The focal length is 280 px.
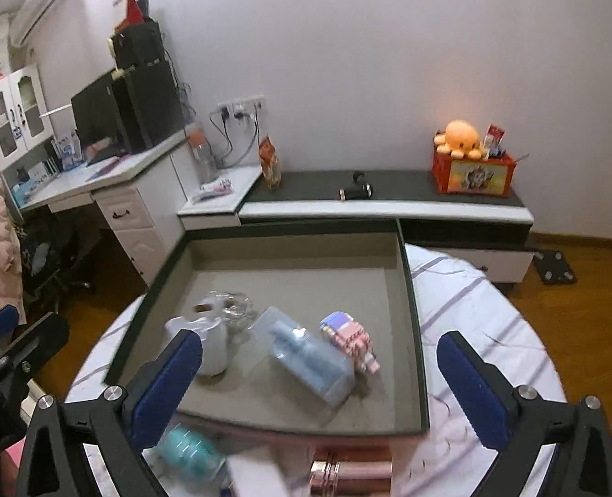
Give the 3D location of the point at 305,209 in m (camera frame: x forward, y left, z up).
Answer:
(1.030, 0.001, 0.143)

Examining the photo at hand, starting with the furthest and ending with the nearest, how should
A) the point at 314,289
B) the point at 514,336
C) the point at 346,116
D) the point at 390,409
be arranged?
the point at 346,116, the point at 314,289, the point at 514,336, the point at 390,409

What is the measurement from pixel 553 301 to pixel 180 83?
207.5 centimetres

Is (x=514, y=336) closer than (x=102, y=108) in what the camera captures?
Yes

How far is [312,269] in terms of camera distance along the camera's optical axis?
0.342 meters

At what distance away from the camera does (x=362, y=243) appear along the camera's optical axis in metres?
0.329

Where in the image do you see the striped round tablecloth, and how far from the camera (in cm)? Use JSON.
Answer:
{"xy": [483, 306], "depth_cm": 25.7}

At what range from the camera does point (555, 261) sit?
42.26 inches

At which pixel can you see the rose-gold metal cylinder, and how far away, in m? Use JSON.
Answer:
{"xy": [353, 473], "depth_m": 0.138}

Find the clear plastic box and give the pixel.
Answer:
(309, 356)

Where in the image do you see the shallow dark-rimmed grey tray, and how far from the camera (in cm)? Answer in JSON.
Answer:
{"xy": [410, 288], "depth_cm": 23.8}

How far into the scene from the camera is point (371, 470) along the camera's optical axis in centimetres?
13.8

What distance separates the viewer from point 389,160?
1.183m

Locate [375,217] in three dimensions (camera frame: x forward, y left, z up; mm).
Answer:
(950, -238, 109)

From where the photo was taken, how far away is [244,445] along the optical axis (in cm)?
18.2

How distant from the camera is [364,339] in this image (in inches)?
8.12

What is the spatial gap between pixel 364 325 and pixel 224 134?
1245mm

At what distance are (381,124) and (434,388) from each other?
3.658 feet

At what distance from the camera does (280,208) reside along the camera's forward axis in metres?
1.056

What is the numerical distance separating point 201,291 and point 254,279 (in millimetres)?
73
